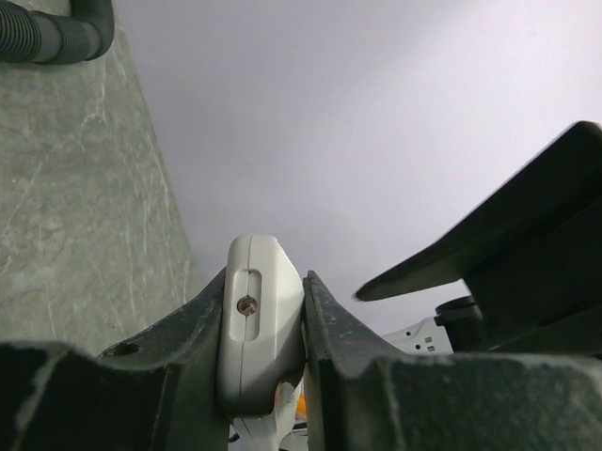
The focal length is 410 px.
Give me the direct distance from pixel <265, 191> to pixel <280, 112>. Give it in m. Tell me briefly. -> Pixel <265, 191> and pixel <280, 112> are 0.144 metres apart.
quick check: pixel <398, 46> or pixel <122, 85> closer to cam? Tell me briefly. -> Between pixel <122, 85> and pixel <398, 46>, the nearer to the camera turns out to be pixel <122, 85>.
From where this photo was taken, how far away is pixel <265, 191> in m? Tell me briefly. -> Pixel <265, 191> is at a depth of 0.751 metres.
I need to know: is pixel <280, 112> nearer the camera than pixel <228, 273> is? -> no
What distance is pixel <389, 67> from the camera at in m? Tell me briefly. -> The camera sees pixel <389, 67> at a depth of 0.721 metres.
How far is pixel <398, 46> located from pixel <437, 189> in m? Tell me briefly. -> The Euclidean distance from pixel <398, 46> to pixel <437, 189> measures 0.265 metres.
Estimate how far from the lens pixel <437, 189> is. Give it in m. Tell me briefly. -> The depth of pixel <437, 189> is 0.764 metres.
